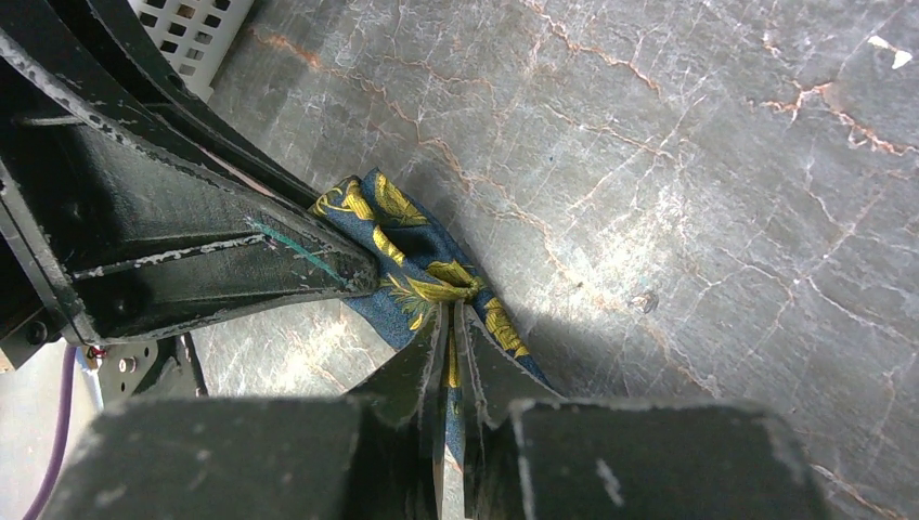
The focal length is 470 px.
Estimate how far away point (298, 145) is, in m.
0.221
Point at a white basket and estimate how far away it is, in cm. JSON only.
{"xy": [193, 26], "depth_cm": 22.9}
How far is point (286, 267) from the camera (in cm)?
14.3
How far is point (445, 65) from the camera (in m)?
0.172
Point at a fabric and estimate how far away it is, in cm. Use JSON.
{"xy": [429, 275], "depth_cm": 14.6}
